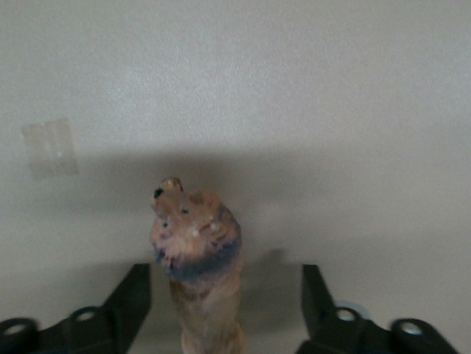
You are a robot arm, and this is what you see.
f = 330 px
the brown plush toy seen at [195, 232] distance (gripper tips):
6cm
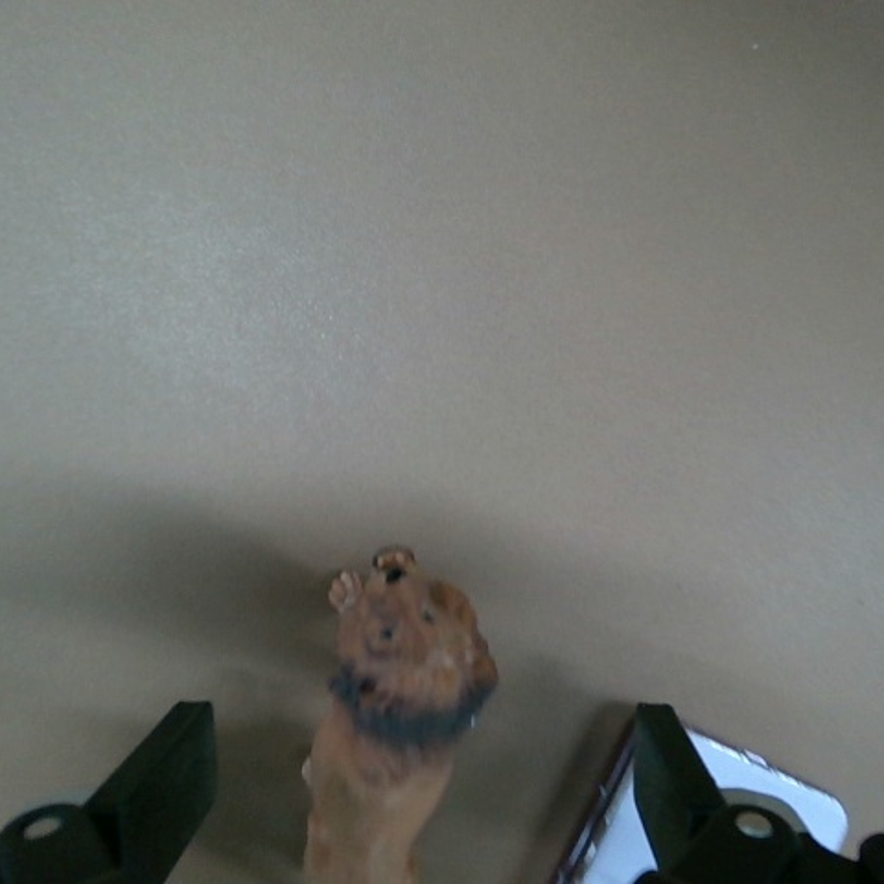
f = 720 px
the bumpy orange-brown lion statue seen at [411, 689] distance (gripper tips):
3cm
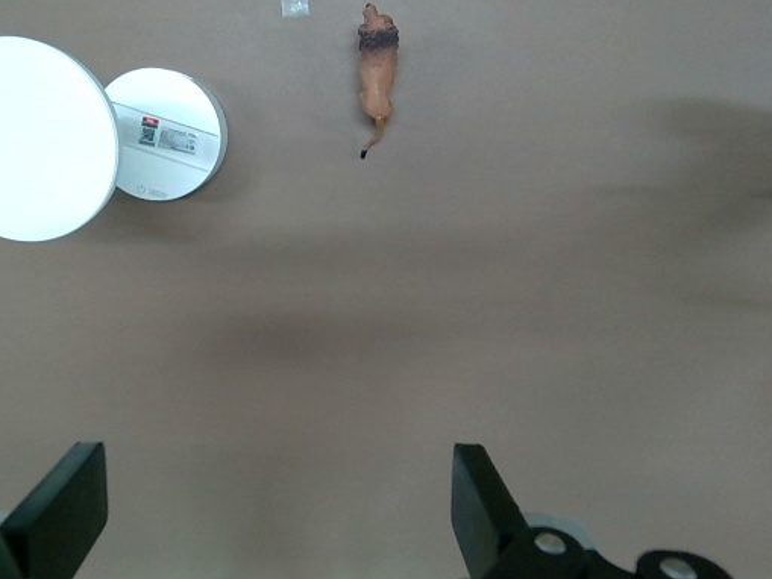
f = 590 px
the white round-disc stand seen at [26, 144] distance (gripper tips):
26cm
